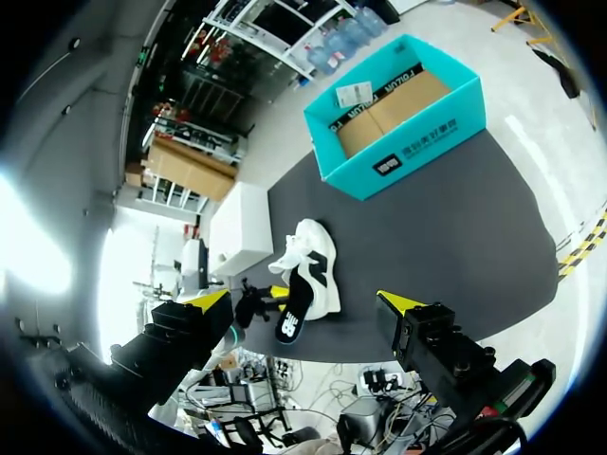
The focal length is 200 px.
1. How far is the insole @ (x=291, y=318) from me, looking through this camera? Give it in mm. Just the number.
394
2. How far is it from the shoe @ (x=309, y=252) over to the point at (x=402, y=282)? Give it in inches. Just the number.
9.8
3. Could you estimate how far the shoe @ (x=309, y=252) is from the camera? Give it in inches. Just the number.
20.8
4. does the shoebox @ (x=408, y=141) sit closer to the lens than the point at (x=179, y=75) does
yes
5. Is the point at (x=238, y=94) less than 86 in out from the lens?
no
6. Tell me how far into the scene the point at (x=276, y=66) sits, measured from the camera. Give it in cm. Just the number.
274.9
